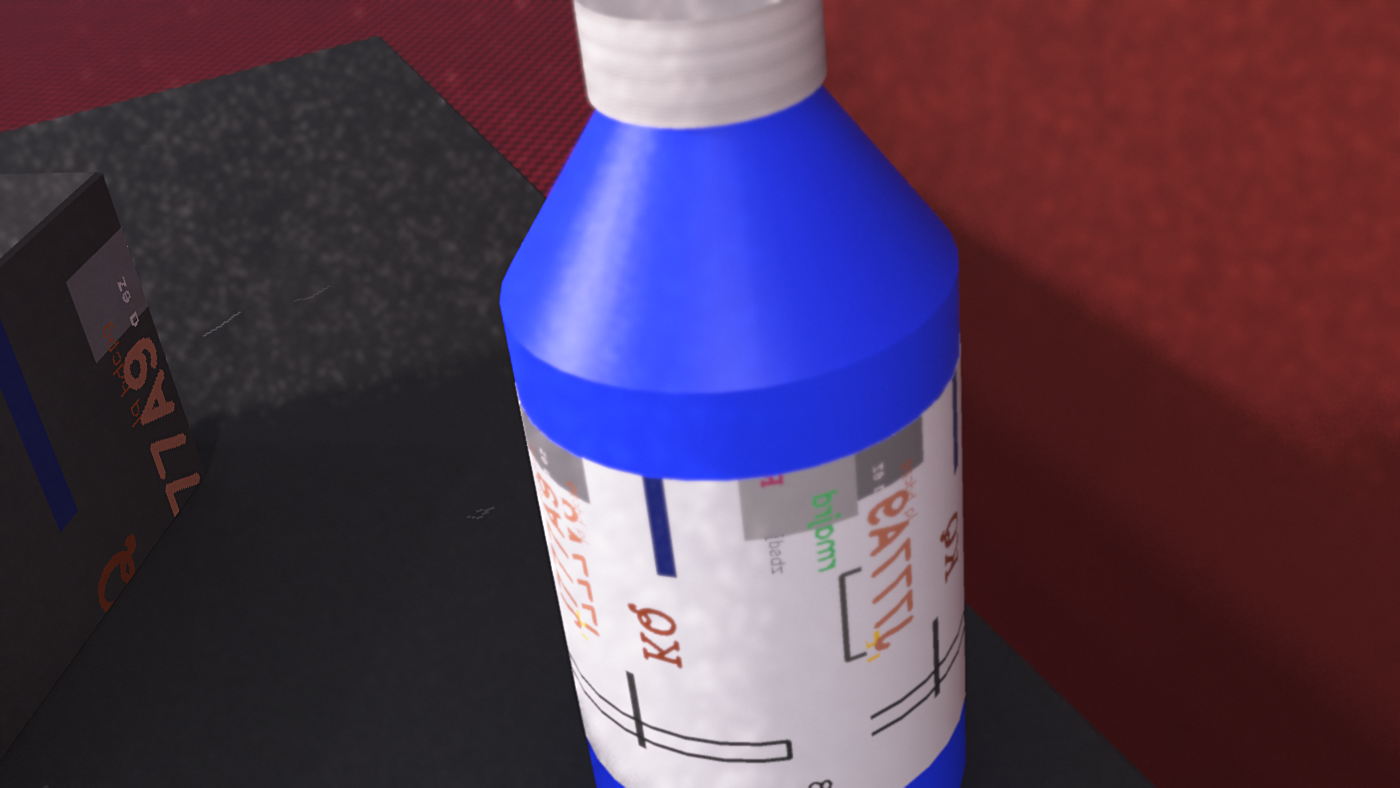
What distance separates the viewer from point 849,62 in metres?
0.626

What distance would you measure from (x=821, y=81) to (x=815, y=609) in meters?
0.068

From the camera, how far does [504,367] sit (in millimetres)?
369

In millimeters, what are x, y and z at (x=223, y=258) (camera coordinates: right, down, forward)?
(-133, -38, 434)

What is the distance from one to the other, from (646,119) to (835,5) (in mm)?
458

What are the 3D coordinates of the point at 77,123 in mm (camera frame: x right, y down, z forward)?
(-213, -92, 533)

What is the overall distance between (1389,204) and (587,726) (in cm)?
26.5

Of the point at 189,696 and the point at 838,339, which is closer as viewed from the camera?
the point at 838,339

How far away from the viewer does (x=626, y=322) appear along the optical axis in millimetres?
187

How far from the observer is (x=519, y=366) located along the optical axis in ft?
0.664

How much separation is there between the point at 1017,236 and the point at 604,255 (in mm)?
389

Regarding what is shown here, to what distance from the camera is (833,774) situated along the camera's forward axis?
0.723ft

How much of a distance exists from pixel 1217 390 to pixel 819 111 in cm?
32.6

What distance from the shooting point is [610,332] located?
18.8cm

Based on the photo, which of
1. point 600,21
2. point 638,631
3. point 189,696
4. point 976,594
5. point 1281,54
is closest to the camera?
point 600,21

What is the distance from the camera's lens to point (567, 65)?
3134 mm

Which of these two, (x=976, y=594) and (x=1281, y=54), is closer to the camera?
(x=1281, y=54)

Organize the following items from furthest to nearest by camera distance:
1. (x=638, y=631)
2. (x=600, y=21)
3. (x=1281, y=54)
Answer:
1. (x=1281, y=54)
2. (x=638, y=631)
3. (x=600, y=21)

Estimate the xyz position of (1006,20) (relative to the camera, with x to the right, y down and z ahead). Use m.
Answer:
(0.102, -0.124, 0.518)

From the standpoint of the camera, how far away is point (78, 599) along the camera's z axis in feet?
0.972

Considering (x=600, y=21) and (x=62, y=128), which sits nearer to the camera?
(x=600, y=21)

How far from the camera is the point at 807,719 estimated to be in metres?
0.213

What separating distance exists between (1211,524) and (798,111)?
361 millimetres
